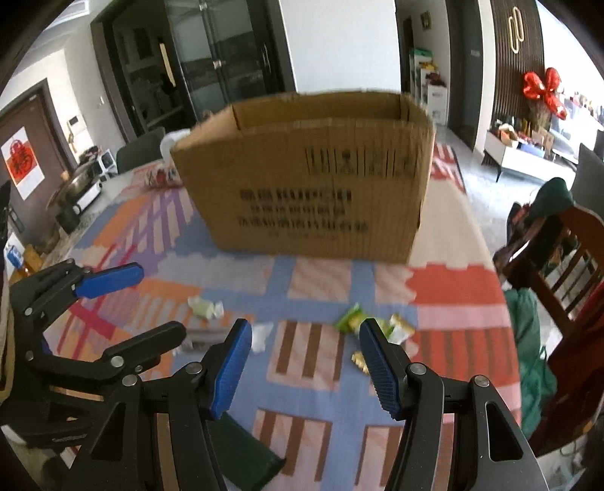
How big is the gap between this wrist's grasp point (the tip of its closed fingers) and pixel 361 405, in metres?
0.089

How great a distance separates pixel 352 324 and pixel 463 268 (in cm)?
14.4

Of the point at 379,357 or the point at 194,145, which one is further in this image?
the point at 194,145

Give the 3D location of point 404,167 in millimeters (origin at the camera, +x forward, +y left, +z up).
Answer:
(145, -70, 66)

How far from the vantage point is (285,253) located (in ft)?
0.848

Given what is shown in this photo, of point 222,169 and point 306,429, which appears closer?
point 306,429

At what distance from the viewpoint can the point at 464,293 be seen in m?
0.195

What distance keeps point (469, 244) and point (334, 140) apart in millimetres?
211

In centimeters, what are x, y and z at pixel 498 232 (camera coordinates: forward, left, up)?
(114.1, -127.1, 18.1)

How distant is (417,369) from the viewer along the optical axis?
0.071m

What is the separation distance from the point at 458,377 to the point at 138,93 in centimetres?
314.8

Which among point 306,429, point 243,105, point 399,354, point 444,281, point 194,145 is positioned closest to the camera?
point 399,354

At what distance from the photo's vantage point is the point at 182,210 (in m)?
0.380

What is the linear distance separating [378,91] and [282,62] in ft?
3.793

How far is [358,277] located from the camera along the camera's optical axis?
0.755 ft

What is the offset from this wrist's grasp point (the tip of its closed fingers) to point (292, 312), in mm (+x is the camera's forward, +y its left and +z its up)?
(87, 14, -13)

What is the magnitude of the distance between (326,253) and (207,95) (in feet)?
5.336

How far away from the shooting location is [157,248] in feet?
1.043

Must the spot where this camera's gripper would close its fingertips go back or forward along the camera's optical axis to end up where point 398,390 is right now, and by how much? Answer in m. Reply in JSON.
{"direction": "back", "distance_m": 0.063}

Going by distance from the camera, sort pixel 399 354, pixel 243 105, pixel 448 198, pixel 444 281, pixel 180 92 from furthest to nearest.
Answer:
1. pixel 180 92
2. pixel 448 198
3. pixel 243 105
4. pixel 444 281
5. pixel 399 354

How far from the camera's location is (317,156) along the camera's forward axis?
0.511ft

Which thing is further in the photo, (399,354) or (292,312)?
(292,312)

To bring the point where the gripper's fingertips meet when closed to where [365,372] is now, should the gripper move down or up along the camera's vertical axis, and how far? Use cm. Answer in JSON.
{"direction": "down", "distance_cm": 5.4}

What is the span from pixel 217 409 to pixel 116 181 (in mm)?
1095

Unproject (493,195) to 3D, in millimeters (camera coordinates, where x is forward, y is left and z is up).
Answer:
(1372, -1523, 521)

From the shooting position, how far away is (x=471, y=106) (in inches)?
69.03

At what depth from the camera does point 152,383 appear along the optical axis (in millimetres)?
65
